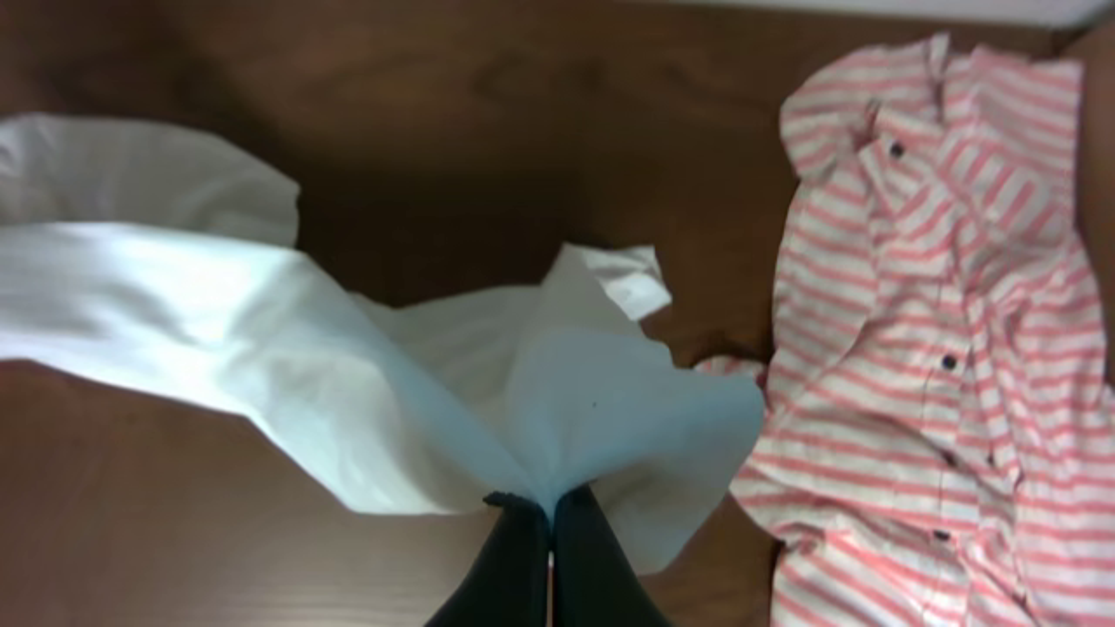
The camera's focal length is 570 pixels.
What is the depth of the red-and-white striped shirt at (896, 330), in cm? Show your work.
Real size ≈ 25.6 cm
Edge pixels: (776, 330), (1101, 330)
Size in the image = 1101 - 776 = 325 px
Depth = focal length * real size / size in the image = 570 * 25.6 / 325 = 44.9 cm
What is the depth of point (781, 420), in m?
0.42
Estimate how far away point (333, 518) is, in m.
0.41
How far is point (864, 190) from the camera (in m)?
0.47
